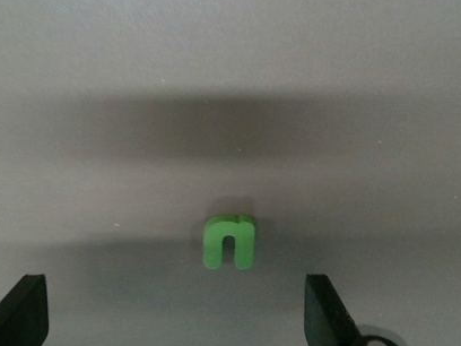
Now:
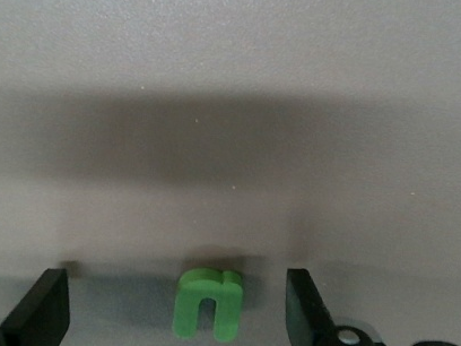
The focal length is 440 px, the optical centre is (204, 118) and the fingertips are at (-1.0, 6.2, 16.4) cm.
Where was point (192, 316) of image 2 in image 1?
[218, 251]
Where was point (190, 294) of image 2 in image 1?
[215, 234]
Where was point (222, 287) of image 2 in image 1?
[238, 226]
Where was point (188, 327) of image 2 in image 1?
[215, 260]
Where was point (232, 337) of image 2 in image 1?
[249, 265]
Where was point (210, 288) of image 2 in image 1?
[230, 228]
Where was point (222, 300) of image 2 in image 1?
[239, 236]
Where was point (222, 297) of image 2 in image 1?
[239, 235]
